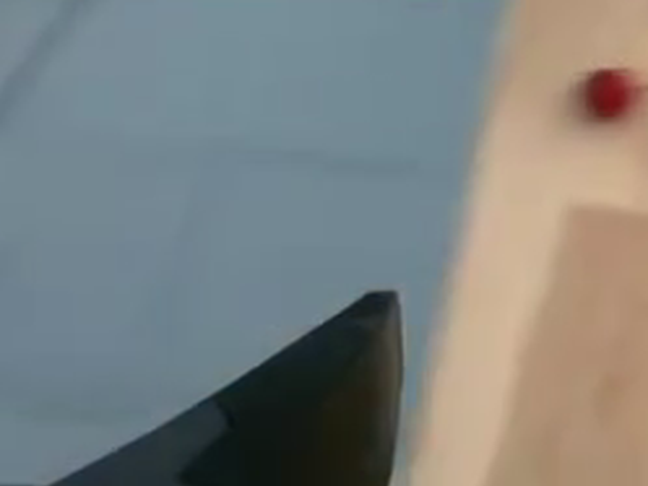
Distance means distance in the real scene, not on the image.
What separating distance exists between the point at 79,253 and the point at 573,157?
20.0 centimetres

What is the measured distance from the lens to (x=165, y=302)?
0.336m

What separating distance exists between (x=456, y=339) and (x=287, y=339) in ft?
0.199

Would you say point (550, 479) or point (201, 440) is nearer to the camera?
point (201, 440)

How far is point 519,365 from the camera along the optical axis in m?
0.281

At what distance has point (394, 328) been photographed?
99mm

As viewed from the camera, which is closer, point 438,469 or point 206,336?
point 438,469

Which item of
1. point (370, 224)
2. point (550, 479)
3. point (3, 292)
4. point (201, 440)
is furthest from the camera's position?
point (3, 292)

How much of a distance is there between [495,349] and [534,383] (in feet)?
0.060

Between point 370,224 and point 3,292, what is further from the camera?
point 3,292

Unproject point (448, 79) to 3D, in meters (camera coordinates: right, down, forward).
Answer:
(0.056, -0.072, 0.367)

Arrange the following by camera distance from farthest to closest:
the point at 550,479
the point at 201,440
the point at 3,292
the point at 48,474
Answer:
the point at 3,292
the point at 48,474
the point at 550,479
the point at 201,440

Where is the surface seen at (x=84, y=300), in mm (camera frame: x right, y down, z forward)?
(-88, 21, 347)

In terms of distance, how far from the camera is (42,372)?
331 mm

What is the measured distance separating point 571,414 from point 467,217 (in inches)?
3.52

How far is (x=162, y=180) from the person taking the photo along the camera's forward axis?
1.228 ft

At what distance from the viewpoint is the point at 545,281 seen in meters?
0.295

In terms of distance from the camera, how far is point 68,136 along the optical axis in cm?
40.5

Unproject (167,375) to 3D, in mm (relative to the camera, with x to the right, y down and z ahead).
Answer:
(-52, 46, 317)

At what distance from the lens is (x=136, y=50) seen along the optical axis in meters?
0.432

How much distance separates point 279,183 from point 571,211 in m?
0.120

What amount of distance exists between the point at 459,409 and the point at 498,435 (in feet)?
0.052

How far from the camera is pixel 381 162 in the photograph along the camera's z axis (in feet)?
1.144
